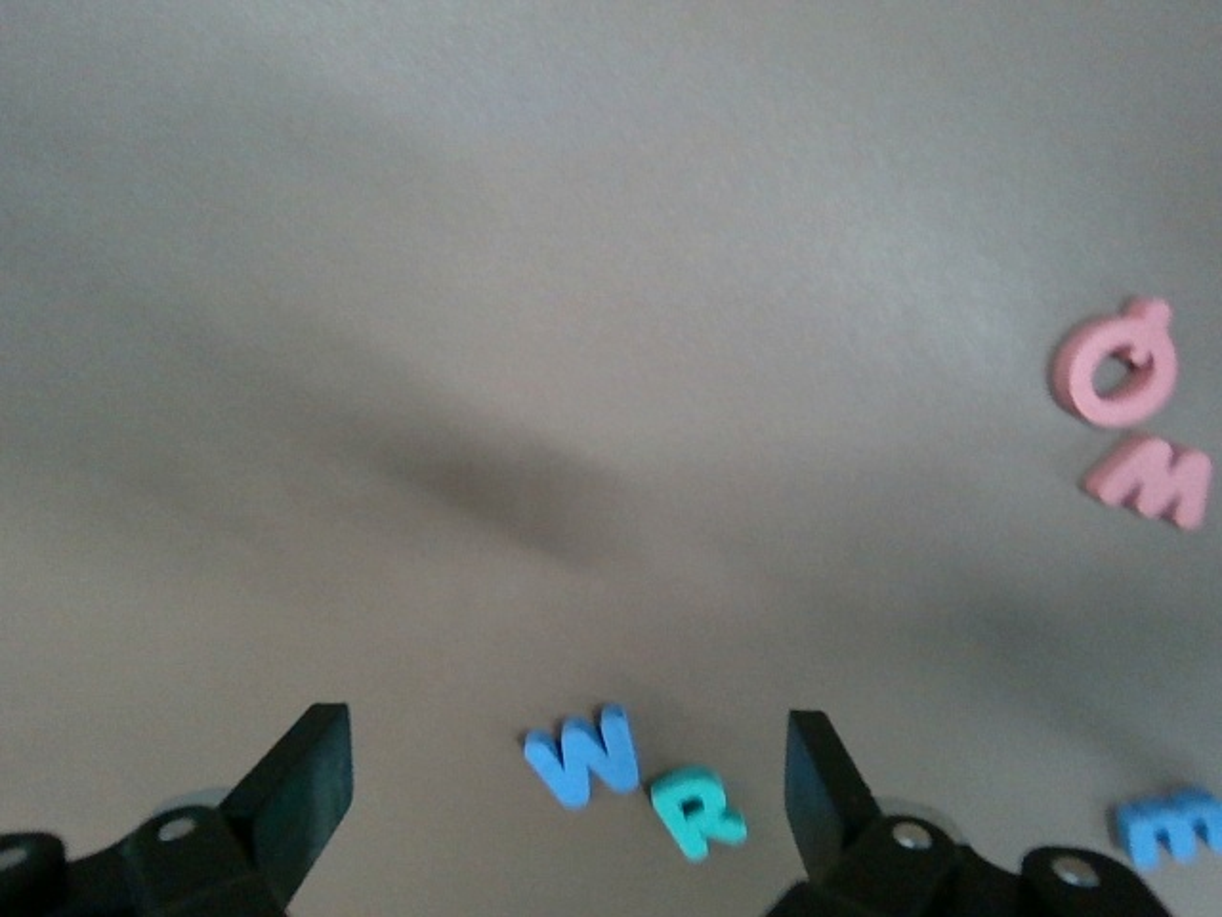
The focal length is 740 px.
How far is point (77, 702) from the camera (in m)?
0.260
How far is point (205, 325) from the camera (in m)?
0.220
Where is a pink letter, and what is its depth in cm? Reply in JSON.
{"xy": [1152, 476], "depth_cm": 23.0}
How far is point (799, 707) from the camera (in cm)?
26.2
